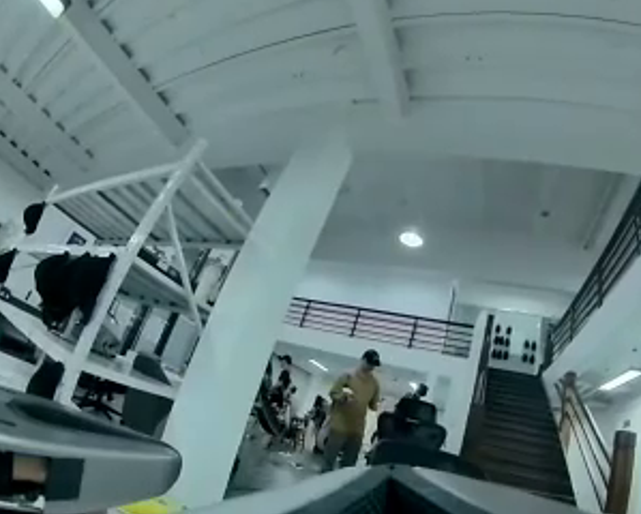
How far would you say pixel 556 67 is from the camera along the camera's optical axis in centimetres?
126.5

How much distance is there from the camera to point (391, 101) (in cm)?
172.0

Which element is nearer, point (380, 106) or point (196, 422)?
point (196, 422)

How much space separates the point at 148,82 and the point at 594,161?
278.6 cm

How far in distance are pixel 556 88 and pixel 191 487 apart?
248.6cm

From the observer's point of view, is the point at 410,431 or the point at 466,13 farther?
the point at 410,431

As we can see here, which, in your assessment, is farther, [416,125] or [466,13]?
[416,125]

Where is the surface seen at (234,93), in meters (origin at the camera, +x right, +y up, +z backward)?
(-0.575, 1.063, -2.079)

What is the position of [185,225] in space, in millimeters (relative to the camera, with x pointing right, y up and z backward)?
(-656, 158, -1593)

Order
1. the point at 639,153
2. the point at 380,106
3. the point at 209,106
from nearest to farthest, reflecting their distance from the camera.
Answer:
the point at 639,153 < the point at 380,106 < the point at 209,106

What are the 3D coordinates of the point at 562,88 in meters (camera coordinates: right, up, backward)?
(1.192, 0.931, -1.332)

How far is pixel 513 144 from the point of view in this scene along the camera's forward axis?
4.772 ft

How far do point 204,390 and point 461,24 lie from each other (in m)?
1.974

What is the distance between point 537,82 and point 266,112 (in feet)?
5.332

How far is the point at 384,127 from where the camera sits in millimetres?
1795

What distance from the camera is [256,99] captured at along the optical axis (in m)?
2.084

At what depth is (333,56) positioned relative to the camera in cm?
168.5

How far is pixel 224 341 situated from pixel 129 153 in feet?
7.257

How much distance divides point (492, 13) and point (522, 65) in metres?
0.304

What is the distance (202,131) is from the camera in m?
2.460

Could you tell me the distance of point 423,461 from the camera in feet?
1.995

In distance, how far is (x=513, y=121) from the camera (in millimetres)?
1477

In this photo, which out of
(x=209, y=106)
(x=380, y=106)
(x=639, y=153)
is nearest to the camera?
(x=639, y=153)
